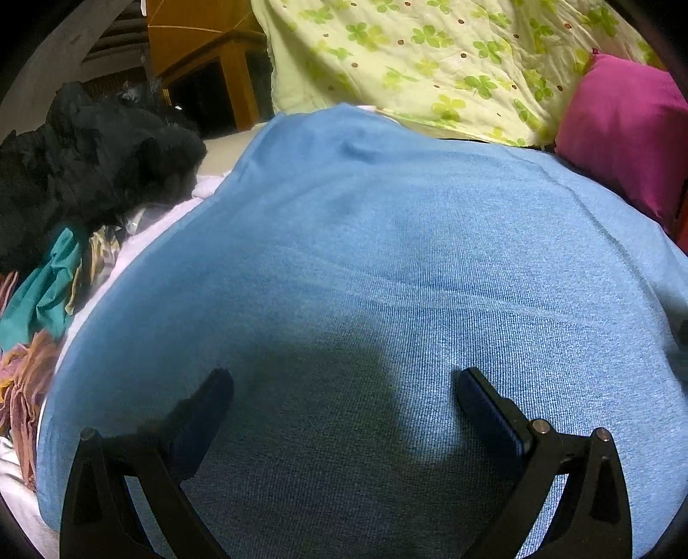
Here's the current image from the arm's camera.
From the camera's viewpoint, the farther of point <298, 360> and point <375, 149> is point <375, 149>.
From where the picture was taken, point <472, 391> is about 9.0 centimeters away.
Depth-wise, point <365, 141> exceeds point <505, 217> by 20.9 centimeters.
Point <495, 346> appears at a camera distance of 11.1 centimeters.
